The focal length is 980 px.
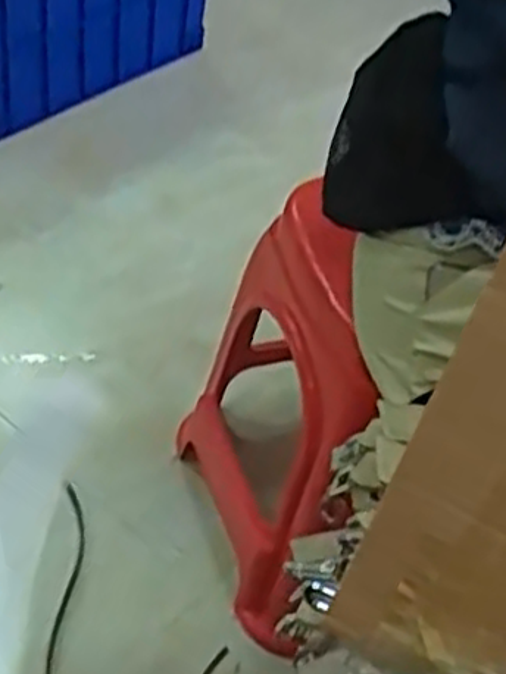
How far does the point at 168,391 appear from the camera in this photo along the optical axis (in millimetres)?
1486

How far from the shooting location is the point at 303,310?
1004 millimetres

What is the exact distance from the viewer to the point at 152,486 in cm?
131.4

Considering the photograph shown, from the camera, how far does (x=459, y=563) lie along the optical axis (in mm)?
395

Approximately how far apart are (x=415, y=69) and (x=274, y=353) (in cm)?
65.5

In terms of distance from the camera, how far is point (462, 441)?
367 millimetres

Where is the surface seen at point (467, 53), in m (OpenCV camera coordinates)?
(0.140, -0.186, 0.676)

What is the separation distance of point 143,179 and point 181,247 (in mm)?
135

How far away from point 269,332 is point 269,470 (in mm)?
260

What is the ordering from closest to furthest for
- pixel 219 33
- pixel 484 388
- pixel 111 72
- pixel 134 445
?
pixel 484 388 < pixel 134 445 < pixel 111 72 < pixel 219 33

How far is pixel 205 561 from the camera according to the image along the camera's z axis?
121.2 centimetres

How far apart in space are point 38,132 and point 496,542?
1.418 meters

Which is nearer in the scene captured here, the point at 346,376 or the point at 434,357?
the point at 434,357

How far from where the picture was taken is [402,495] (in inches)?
15.56

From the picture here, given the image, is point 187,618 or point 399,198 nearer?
point 399,198

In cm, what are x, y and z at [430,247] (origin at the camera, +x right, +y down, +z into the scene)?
(13.1, -6.5, 74.6)

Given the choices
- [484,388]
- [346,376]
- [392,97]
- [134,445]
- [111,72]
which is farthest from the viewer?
[111,72]

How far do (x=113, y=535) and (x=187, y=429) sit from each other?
17.3 centimetres

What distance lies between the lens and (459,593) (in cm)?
40.3

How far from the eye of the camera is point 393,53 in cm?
78.6

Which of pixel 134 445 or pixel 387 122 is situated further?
pixel 134 445

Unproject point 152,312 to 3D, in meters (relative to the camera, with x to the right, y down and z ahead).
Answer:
(-0.165, -0.040, 1.600)

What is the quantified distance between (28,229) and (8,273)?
3.14 inches
